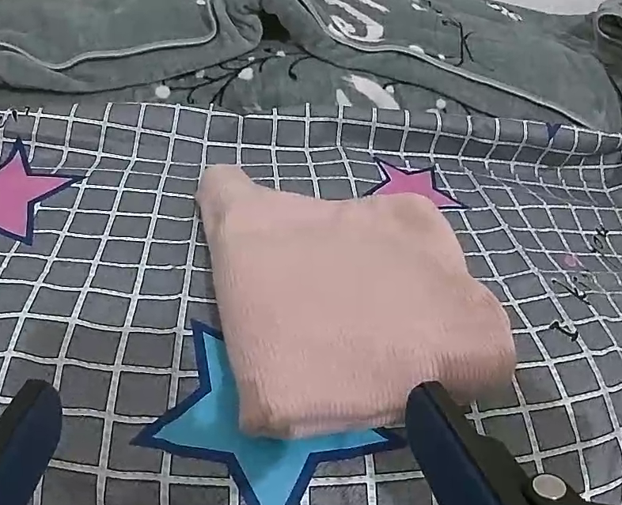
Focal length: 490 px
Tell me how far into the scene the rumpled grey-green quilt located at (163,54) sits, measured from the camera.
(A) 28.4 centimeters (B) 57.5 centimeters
(B) 57.5 centimeters
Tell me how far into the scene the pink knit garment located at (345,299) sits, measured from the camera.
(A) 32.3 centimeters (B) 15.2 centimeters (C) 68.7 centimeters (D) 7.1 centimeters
(A) 32.3 centimeters
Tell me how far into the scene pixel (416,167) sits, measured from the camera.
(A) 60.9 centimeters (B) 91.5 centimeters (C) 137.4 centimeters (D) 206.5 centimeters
(A) 60.9 centimeters
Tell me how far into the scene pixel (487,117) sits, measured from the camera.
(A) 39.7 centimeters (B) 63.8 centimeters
(B) 63.8 centimeters
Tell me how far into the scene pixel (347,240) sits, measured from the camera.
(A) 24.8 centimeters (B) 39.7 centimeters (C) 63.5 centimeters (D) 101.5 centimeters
(B) 39.7 centimeters
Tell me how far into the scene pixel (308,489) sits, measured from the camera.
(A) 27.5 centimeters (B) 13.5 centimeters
(A) 27.5 centimeters
